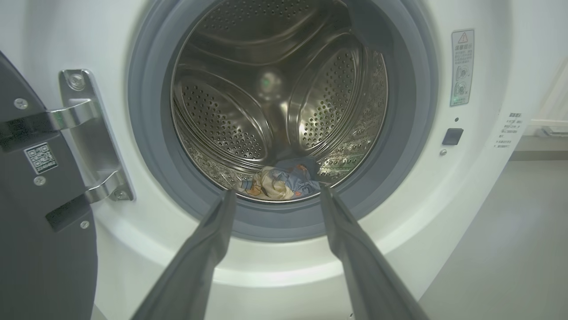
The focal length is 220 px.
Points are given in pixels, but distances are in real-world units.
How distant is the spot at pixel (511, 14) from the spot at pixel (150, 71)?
~0.339 m
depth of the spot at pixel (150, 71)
About 0.188 m.
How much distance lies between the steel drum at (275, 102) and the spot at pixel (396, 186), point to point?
Estimated: 0.373 m.
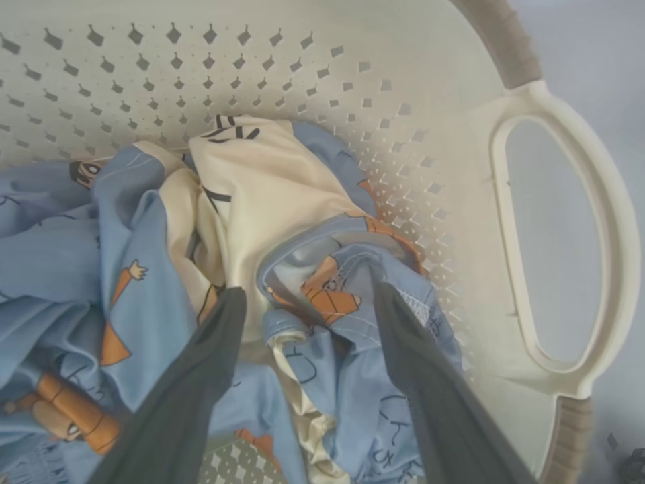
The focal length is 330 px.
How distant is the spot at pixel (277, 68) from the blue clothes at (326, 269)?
~0.089 m
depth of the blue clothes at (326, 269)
About 0.142 m.
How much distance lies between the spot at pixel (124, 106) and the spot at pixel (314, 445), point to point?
Estimated: 0.169 m.
